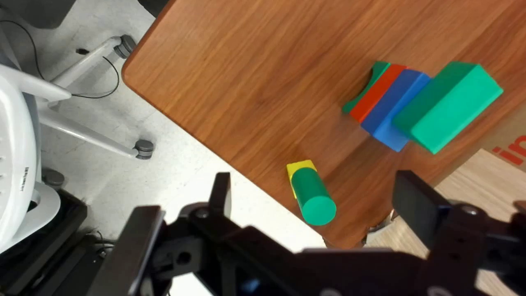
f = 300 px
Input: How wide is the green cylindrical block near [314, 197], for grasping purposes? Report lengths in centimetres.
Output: Just about 2.7 centimetres.
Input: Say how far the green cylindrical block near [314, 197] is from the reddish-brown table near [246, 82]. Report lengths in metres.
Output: Estimated: 0.134 metres.
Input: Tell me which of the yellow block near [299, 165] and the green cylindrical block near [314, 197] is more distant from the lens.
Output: That's the yellow block.
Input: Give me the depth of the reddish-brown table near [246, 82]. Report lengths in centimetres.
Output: Looks like 30.3 centimetres.
